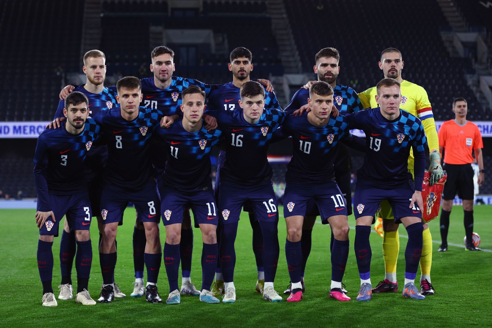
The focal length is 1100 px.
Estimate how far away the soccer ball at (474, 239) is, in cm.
1503.1
